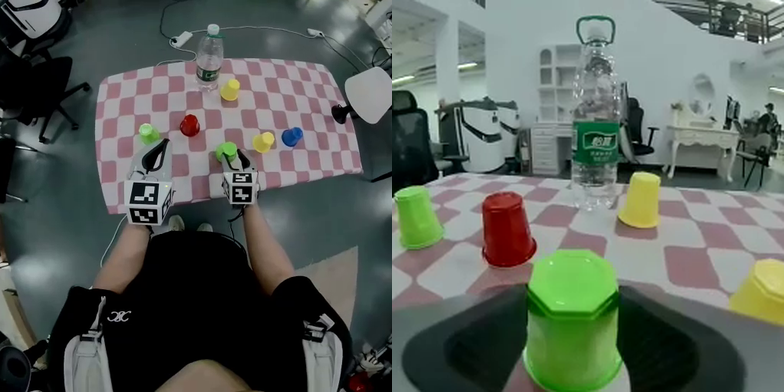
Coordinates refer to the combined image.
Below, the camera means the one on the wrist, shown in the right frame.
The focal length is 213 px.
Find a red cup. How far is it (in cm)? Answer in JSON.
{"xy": [505, 227], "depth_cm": 23.8}
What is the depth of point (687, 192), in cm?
49.4
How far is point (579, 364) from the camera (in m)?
0.10
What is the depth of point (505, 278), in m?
0.23
